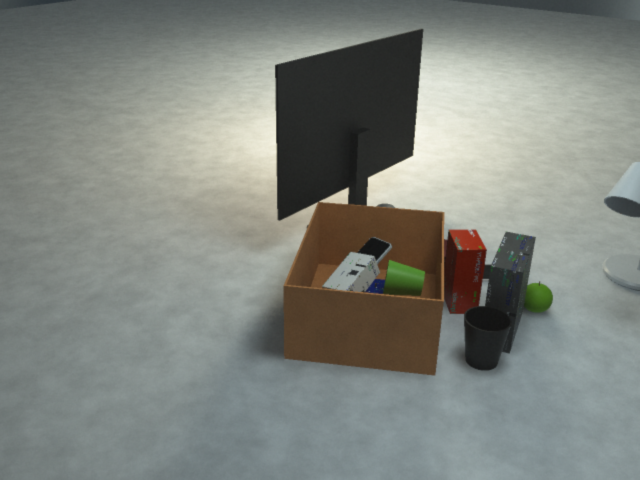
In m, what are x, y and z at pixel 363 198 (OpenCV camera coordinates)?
(0.119, -0.114, 1.879)

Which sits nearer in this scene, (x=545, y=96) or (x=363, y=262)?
(x=363, y=262)

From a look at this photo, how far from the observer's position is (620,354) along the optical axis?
140.6 centimetres

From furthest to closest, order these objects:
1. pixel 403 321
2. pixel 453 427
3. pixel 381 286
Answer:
pixel 381 286, pixel 403 321, pixel 453 427

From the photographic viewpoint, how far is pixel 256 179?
2225mm

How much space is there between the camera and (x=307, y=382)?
131.2cm

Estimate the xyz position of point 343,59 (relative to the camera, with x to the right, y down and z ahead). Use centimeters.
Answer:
(5.7, -43.8, 166.7)

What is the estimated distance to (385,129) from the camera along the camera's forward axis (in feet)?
6.275

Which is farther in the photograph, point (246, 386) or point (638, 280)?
point (638, 280)

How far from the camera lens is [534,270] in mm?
1714

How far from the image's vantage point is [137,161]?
2.355 m

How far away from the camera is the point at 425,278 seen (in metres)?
1.665

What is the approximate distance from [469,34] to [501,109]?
1.767m

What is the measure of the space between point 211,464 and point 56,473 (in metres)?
0.246

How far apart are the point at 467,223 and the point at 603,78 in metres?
2.028

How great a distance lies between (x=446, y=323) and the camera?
4.914 ft

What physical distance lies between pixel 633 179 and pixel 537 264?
0.462 meters
